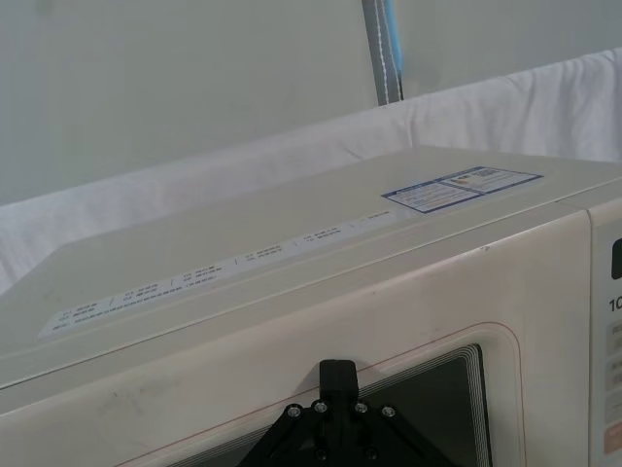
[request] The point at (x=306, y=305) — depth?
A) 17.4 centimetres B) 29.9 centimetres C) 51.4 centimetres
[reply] A) 17.4 centimetres
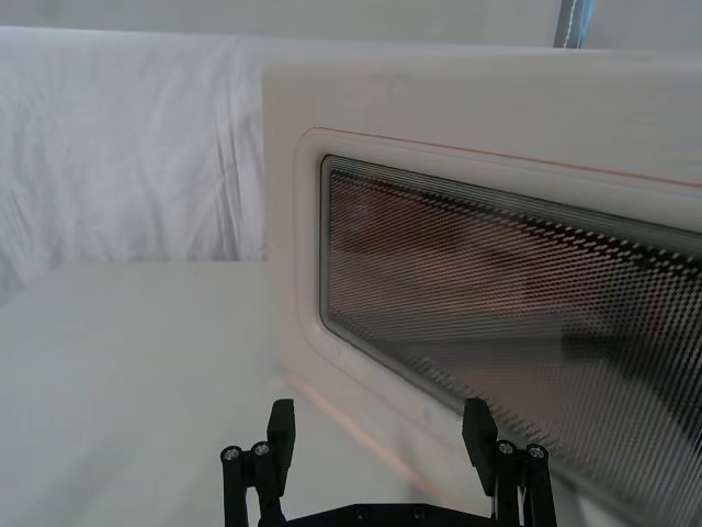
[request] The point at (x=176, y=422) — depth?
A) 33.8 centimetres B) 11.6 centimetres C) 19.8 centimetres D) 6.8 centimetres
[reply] A) 33.8 centimetres
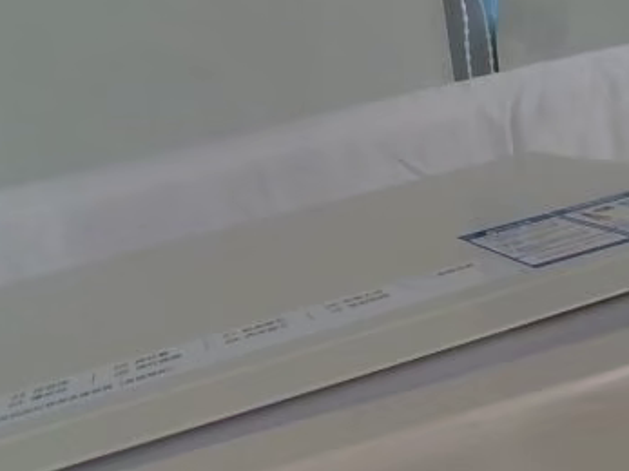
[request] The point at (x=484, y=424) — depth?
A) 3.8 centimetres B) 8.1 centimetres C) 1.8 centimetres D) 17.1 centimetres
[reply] D) 17.1 centimetres
